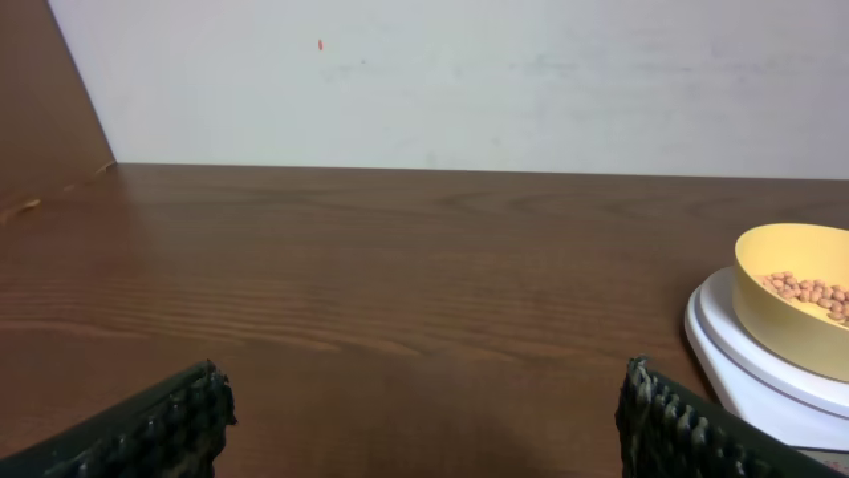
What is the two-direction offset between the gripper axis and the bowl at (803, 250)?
The alignment correction needed for the bowl at (803, 250) in the gripper's own frame is 27 centimeters to the right and 7 centimeters down.

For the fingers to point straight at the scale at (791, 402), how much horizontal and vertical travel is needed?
Just 21 centimeters to the right and 13 centimeters down.

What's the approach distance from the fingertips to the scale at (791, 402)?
Approximately 11 centimeters.

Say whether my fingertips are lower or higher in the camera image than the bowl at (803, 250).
In the camera image, the fingertips appear lower than the bowl at (803, 250).

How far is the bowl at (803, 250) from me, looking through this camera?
That's 31 centimeters.

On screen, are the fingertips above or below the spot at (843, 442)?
The fingertips appear above the spot at (843, 442) in the camera image.

